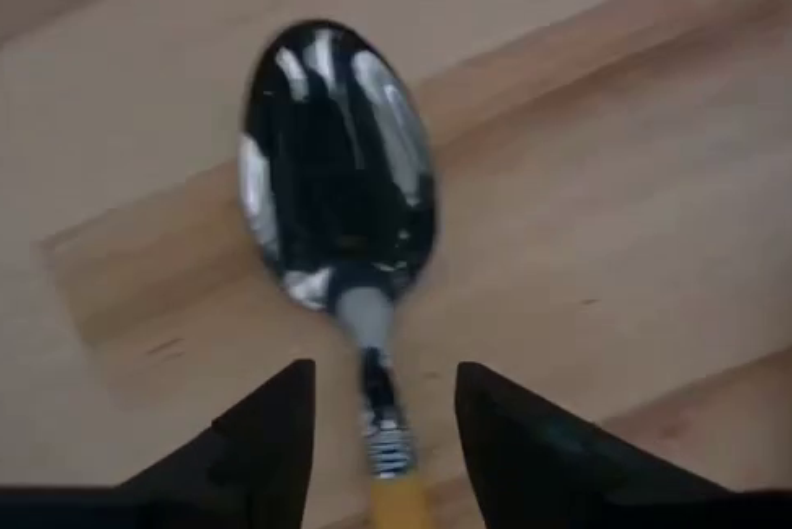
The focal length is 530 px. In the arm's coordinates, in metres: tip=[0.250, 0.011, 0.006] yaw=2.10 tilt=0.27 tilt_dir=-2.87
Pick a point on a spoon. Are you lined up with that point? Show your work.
Spoon: pixel (342, 179)
Going straight down, the gripper lands at: (387, 378)
Error right in the image ~ -0.011 m
Error up in the image ~ 0.043 m
Image right, in the arm's axes = (cos(yaw), sin(yaw)) = (cos(2.10), sin(2.10)) = (-0.505, 0.863)
Image up, in the arm's axes = (-sin(yaw), cos(yaw)) = (-0.863, -0.505)
Move = error right * image right + error up * image up = -0.011 * (-0.505, 0.863) + 0.043 * (-0.863, -0.505) = (-0.032, -0.031) m
Goal = tip + move = (0.250, 0.011) + (-0.032, -0.031) = (0.218, -0.020) m
Length of the move = sqrt((-0.032)**2 + (-0.031)**2) = 0.045 m
Lined up (within 0.02 m)? 0.045 >= 0.02, so no
